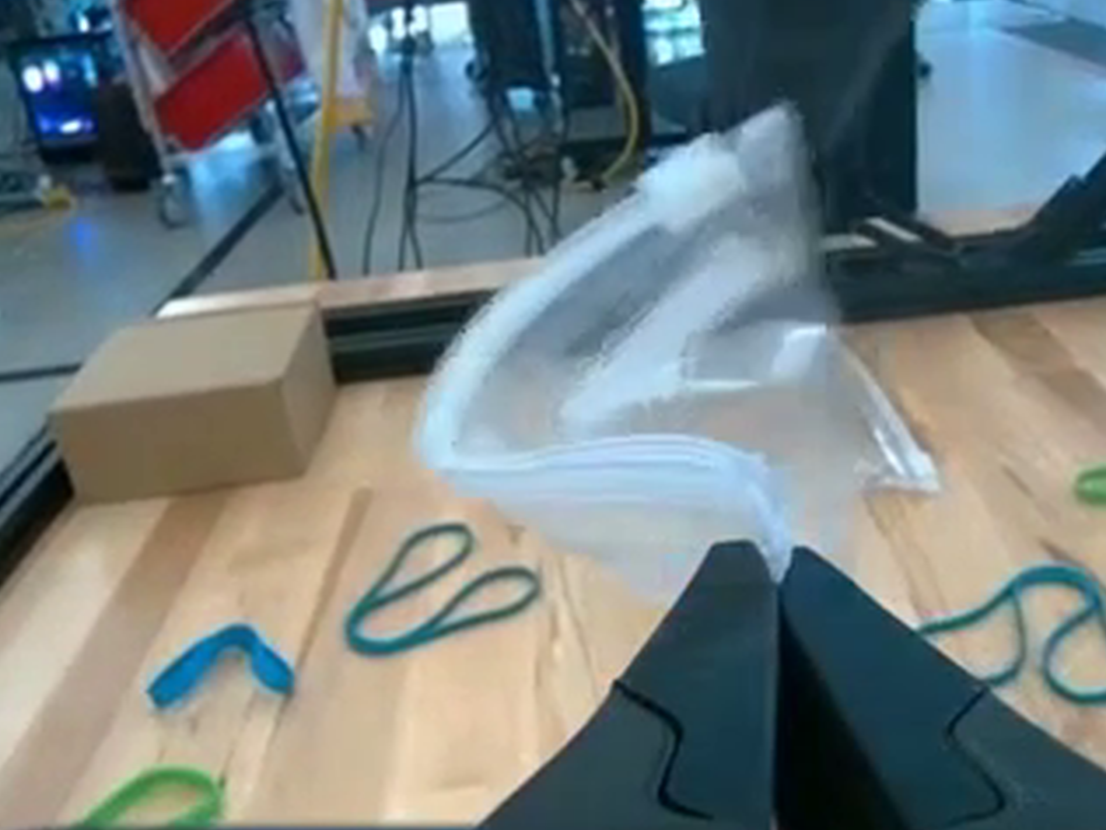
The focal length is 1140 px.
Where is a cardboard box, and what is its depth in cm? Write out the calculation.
Position in the image: (194, 404)
Edges: (50, 421), (335, 386)
Apparent size = sqrt((335 - 50)^2 + (421 - 386)^2) = 287 px
True size: about 13.0 cm
Depth = focal length * true size / apparent size = 1140 * 13.0 / 287 = 51.6 cm
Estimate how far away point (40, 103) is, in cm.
368.1
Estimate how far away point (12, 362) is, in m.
2.83
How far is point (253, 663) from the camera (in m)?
0.40
